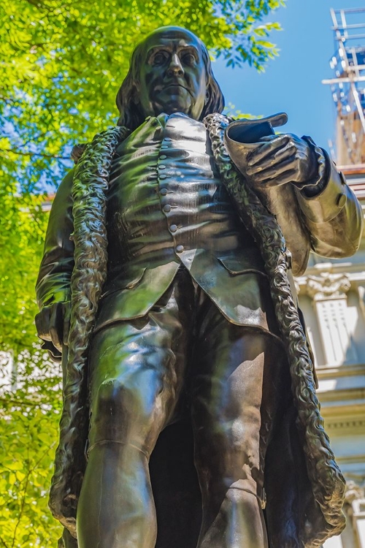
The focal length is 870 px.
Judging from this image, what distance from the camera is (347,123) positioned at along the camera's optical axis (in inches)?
1161

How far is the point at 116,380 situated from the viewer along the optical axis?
2715 millimetres

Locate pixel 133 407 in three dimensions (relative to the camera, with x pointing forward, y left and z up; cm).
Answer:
(268, 15, -41)

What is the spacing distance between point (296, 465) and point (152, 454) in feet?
1.68

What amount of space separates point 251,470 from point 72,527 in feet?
2.00

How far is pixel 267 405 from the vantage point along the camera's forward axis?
2.93 metres

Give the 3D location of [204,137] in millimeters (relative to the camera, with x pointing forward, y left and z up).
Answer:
(3525, -90, 555)

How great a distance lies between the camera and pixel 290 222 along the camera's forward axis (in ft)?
10.8

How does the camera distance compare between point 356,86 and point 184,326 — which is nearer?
point 184,326

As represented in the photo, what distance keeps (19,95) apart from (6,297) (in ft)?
7.30

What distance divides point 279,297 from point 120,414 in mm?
707

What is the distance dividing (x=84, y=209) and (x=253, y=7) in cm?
646

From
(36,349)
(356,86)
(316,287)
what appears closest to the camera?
(36,349)

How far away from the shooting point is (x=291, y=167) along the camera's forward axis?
302 cm

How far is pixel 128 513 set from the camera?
249cm

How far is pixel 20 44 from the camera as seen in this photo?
8305mm

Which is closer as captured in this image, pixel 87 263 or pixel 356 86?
pixel 87 263

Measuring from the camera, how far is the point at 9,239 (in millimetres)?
7820

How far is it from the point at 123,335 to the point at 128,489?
55 centimetres

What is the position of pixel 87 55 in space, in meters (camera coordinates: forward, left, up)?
(8.38, 0.91, 2.10)

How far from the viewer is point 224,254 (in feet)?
10.3

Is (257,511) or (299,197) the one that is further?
(299,197)

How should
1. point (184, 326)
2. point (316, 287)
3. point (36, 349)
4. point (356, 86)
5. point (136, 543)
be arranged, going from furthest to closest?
point (356, 86) > point (316, 287) > point (36, 349) > point (184, 326) > point (136, 543)
